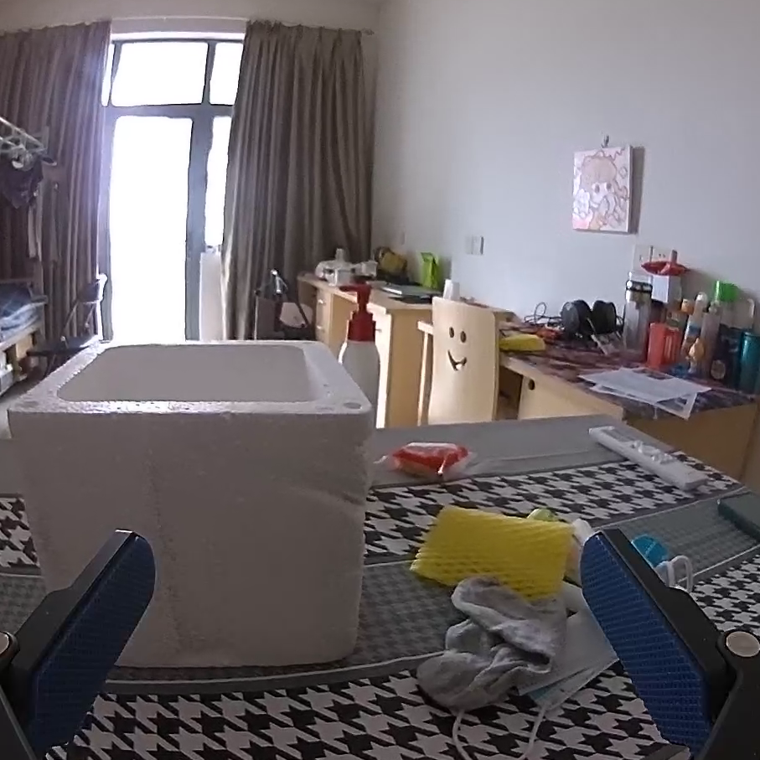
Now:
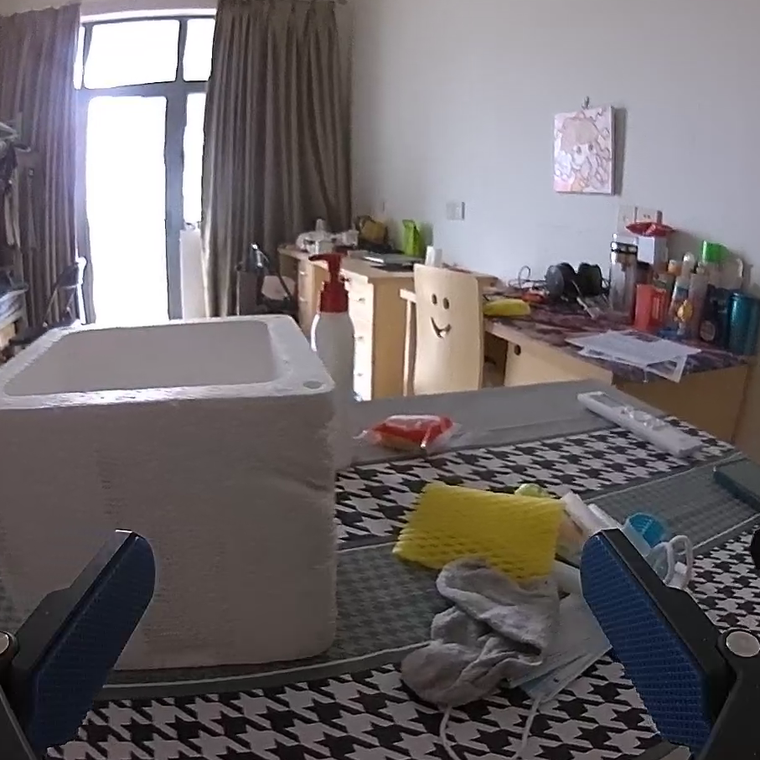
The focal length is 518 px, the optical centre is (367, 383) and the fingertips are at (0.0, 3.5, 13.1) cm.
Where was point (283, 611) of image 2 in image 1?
[310, 616]
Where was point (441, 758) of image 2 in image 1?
[453, 757]
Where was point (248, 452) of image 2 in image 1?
[290, 466]
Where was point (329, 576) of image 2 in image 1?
[356, 585]
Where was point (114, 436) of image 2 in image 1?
[167, 443]
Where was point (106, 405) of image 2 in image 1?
[161, 414]
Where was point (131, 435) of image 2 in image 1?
[182, 443]
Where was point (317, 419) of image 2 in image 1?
[356, 437]
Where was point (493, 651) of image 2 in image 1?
[505, 659]
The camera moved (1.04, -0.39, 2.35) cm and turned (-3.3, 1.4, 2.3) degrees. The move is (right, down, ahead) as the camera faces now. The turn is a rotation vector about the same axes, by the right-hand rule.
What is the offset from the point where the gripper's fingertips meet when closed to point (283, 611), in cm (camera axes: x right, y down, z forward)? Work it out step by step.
Same point in image 1: (310, 616)
Lens distortion: large, but it mostly cancels out here
Without the rotation = (310, 616) rotated by (3.3, -1.4, -2.3) degrees = (307, 584)
Parallax in y = 584 - 611 = -27 px
Pixels from centre = 584 - 383 = 201 px
Depth = (focal length * move down - pixels from centre * move ahead) / parallax = (518 * (-0.39) - 201 * 2.35) / (-27) = (-202.02 - 472.35) / (-27) = -674.37 / (-27) = 25.0 cm
Right of the camera ≈ -4.4 cm
Down from the camera ≈ 11.9 cm
From the fingertips = (right, down, depth) - fingertips = (-4.4, 11.9, 25.0) - (0.0, 3.5, 13.1) = (-4.4, 8.4, 11.9) cm
Between the fingers? no
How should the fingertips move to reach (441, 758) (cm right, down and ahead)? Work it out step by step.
Same point in image 1: (453, 757)
Lens distortion: large, but it mostly cancels out here
Without the rotation = (453, 757) rotated by (3.3, -1.4, -2.3) degrees = (451, 709)
Parallax in y = 709 - 758 = -49 px
Pixels from centre = 709 - 383 = 326 px
Depth = (focal length * move down - pixels from centre * move ahead) / parallax = (518 * (-0.39) - 326 * 2.35) / (-49) = (-202.02 - 766.1) / (-49) = -968.12 / (-49) = 19.8 cm
Right of the camera ≈ 3.5 cm
Down from the camera ≈ 17.9 cm
From the fingertips = (right, down, depth) - fingertips = (3.5, 17.9, 19.8) - (0.0, 3.5, 13.1) = (3.5, 14.4, 6.7) cm
Between the fingers? no
